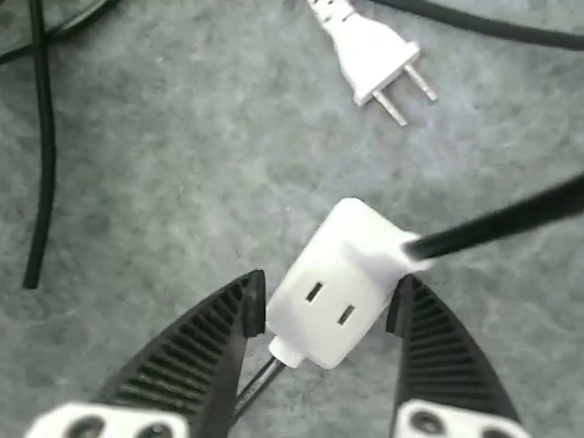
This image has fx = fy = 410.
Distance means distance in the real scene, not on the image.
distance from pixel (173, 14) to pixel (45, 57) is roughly 5 cm
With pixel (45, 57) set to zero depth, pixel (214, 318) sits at -5 cm.
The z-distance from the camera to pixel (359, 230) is 14 cm.
